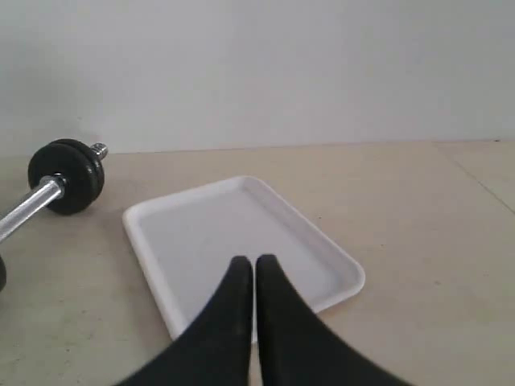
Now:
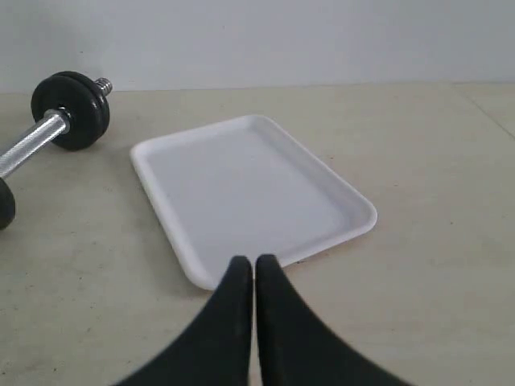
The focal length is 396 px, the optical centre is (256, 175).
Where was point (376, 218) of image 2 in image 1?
[365, 279]
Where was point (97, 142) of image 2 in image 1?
[91, 206]
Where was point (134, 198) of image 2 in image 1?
[125, 263]
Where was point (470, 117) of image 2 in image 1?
[452, 175]
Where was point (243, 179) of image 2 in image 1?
[233, 241]
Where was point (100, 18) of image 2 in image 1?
[99, 88]
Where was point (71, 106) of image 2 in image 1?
[66, 172]
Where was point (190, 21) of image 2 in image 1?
[183, 89]
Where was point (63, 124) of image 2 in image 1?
[59, 189]
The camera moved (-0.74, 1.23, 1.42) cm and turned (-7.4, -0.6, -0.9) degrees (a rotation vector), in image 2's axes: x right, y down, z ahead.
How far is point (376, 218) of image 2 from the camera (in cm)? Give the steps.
Match in image 1: (365, 279)
Lens distortion: small
Without the rotation = (365, 279) rotated by (7.4, 0.6, 0.9) degrees = (365, 228)
Parallax in x = 365 - 376 = -11 px
Pixels from centre = 365 - 256 = 109 px
Depth = (focal length * move right - pixels from centre * move ahead) / parallax = (396 * (-0.74) - 109 * 1.42) / (-11) = (-293.04 - 154.78) / (-11) = -447.82 / (-11) = 40.7 cm
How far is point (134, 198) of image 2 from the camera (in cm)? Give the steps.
Match in image 1: (125, 263)
Lens distortion: small
Without the rotation = (125, 263) rotated by (7.4, 0.6, 0.9) degrees = (131, 208)
Parallax in y = 208 - 198 = 10 px
Pixels from centre = 208 - 175 = 33 px
Depth = (focal length * move down - pixels from centre * move ahead) / parallax = (396 * 1.23 - 33 * 1.42) / 10 = (487.08 - 46.86) / 10 = 440.22 / 10 = 44.0 cm
